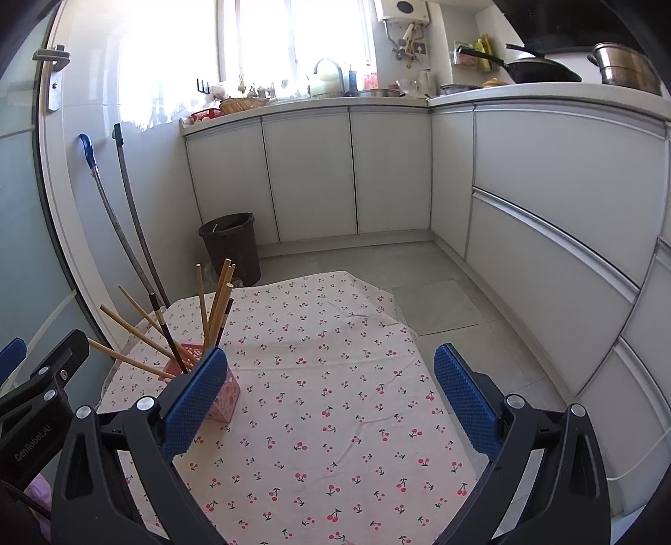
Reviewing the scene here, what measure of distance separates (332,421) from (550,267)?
2.132ft

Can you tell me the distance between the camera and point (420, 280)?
107.9 centimetres

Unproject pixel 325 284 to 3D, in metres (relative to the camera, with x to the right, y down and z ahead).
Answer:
(-0.014, 0.016, 0.613)

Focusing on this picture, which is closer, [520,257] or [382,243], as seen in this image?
[520,257]

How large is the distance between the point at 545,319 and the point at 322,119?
1169mm

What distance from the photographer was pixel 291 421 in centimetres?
32.1

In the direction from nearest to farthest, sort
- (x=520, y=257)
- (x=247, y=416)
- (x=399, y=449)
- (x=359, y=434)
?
(x=399, y=449)
(x=359, y=434)
(x=247, y=416)
(x=520, y=257)

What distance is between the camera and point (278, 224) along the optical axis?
4.199ft

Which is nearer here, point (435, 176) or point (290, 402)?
point (290, 402)

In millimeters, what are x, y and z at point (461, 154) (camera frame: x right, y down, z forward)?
(525, -496, 866)

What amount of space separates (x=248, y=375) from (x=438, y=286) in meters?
0.868

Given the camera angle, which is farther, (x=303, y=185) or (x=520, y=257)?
(x=303, y=185)

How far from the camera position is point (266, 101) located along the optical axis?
1133 mm

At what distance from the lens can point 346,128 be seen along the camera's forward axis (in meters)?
1.055

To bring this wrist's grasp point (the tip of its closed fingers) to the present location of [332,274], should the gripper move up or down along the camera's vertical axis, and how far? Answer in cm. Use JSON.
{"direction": "up", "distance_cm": 4.2}

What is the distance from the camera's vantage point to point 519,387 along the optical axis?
54.5 centimetres

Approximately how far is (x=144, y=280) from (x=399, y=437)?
723mm

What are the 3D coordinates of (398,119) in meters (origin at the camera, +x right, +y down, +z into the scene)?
(0.321, -0.751, 1.036)

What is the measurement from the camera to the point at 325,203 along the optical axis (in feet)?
4.066

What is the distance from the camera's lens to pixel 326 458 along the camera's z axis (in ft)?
0.885

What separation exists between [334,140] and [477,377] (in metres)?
1.204

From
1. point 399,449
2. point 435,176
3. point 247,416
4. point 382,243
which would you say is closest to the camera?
point 399,449

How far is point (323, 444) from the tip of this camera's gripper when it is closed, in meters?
0.241

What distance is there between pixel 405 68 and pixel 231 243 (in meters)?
1.604

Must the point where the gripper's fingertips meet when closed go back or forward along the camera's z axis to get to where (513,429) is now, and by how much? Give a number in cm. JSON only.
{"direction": "back", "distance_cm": 7.7}

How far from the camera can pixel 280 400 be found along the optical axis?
1.164ft

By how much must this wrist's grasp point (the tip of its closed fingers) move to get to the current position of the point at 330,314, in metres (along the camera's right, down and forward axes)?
(-0.002, 0.038, 0.382)
